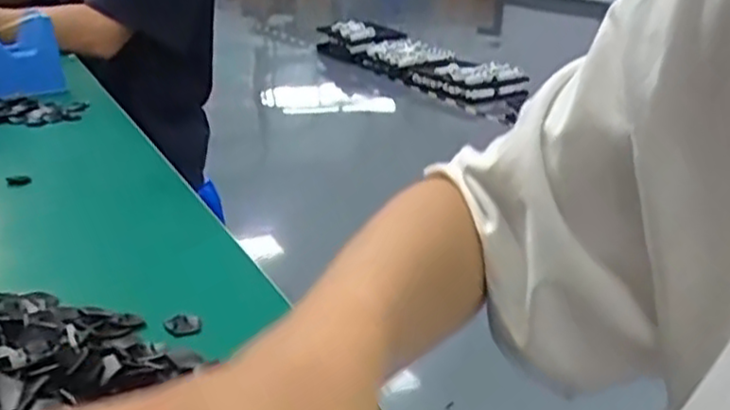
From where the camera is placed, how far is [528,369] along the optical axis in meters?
0.37

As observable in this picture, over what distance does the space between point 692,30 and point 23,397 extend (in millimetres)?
294

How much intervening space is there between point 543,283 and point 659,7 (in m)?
0.12

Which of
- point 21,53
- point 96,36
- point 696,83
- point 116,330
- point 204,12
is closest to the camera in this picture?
point 696,83

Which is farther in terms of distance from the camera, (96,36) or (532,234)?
(96,36)

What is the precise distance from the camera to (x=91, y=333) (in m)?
0.38

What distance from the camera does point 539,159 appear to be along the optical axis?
0.33 m

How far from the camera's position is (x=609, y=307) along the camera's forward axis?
34.0 cm

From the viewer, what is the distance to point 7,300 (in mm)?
398

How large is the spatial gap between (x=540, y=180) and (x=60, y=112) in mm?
617

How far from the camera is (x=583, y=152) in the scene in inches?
12.36

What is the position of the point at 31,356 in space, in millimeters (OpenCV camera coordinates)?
(-149, 68, 334)

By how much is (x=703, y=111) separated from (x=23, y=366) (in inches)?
11.63

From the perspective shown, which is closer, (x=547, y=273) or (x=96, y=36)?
(x=547, y=273)

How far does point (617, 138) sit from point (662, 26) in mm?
48

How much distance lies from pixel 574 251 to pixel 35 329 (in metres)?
0.26

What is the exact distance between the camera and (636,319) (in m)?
0.34

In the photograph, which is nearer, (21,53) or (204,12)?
(21,53)

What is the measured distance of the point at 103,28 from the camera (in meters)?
1.15

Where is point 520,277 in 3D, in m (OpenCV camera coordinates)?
(0.071, 0.033, 0.344)

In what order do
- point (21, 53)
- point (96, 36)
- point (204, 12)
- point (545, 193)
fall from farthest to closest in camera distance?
point (204, 12), point (96, 36), point (21, 53), point (545, 193)

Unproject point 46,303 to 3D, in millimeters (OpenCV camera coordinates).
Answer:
(-173, 54, 407)

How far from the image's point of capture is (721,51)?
0.27 meters
